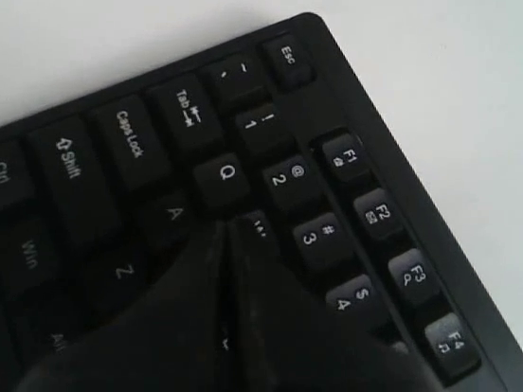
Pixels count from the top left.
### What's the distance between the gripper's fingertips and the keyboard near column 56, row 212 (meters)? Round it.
0.05 m away.

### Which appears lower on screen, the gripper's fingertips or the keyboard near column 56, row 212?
In the shot, the gripper's fingertips appear lower than the keyboard near column 56, row 212.

